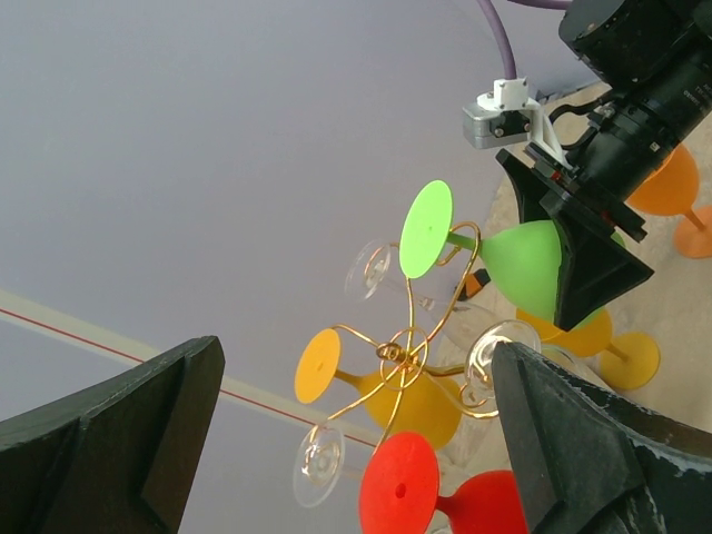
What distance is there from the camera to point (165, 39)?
2.217ft

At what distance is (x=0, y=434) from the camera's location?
8.1cm

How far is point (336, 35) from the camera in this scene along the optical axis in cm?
80.2

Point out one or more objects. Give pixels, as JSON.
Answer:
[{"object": "wine glass rack", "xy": [403, 356]}]

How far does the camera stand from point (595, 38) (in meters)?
0.29

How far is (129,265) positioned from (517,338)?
545 mm

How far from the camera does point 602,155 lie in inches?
12.92

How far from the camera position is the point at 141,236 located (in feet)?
2.18

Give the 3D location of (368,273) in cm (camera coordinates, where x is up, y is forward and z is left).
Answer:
(-0.6, 47.3, -1.3)

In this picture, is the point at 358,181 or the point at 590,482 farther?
the point at 358,181

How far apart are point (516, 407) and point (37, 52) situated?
0.72 m

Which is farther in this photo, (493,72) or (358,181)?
(493,72)

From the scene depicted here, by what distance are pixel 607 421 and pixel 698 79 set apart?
0.32 metres

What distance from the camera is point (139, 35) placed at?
660 millimetres

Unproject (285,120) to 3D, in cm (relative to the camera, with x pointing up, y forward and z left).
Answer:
(23.0, 75.9, 11.0)

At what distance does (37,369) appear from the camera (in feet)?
2.00

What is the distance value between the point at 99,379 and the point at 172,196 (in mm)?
263
